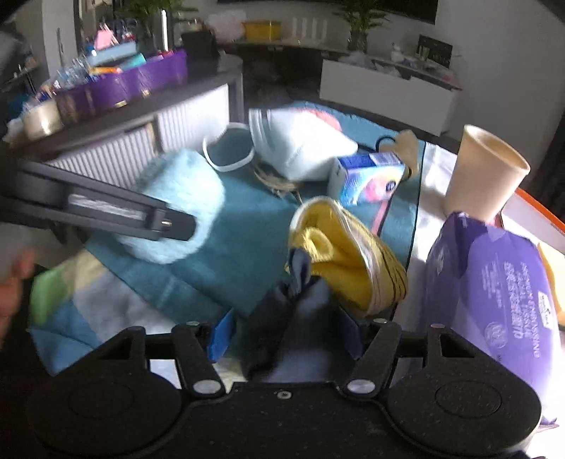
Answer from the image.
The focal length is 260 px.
Input: How far back from the lens is the spot located at (x=293, y=318)? Report lengths in inches. Answer in JSON.
Output: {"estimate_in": 4.7}
Input: What depth would a depth sensor at the camera report for the surface at (x=326, y=315)? Report lengths in inches. Answer in JSON.
Output: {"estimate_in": 4.8}
Input: From this vantage point, how far off is the spot located at (x=346, y=254)? Report lengths in inches. Answer in JSON.
Output: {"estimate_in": 6.4}
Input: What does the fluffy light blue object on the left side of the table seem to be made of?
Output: It seems to be made of a soft, plush fabric or yarn.
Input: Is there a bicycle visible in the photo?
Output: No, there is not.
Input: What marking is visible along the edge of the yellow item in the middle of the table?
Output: Pale stripes run along the edge of the yellow item.
